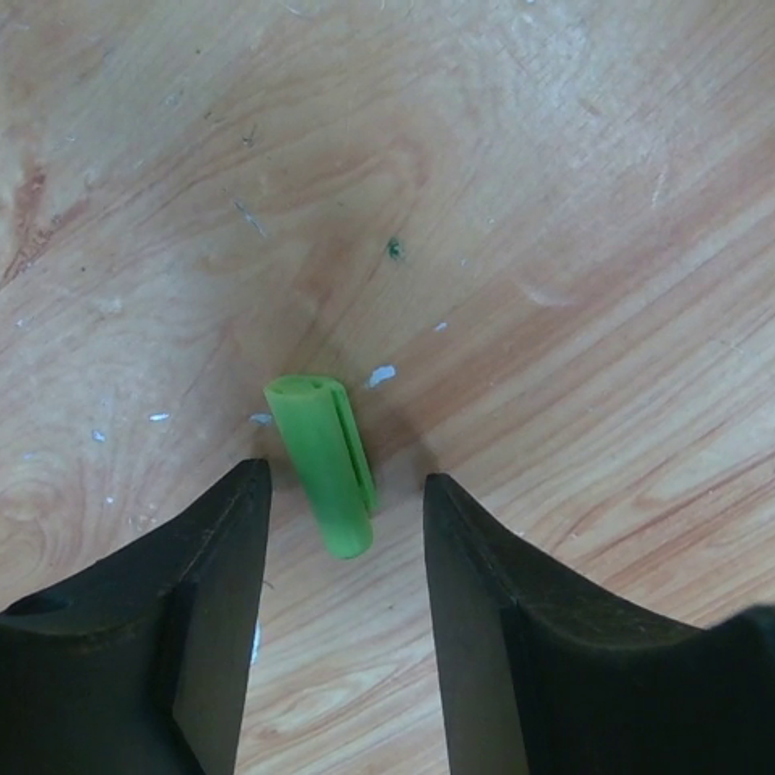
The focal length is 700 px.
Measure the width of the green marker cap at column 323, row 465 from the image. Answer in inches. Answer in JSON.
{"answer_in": 0.6}
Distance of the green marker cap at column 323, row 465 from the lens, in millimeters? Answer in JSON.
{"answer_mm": 139}
